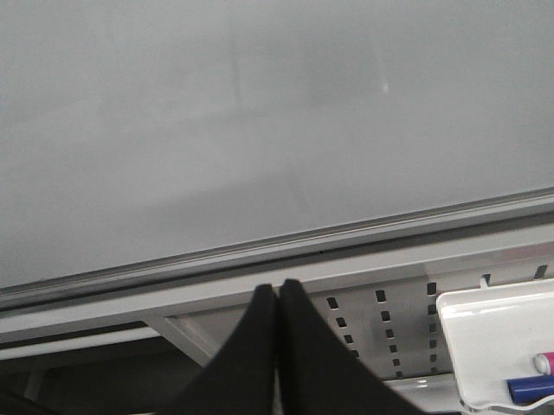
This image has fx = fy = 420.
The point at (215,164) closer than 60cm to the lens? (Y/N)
Y
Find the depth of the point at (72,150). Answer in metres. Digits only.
0.219
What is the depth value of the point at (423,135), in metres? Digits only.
0.228
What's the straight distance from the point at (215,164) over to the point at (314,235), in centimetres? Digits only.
7.9
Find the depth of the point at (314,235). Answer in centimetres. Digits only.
26.7
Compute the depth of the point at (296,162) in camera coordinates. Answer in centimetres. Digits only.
23.5
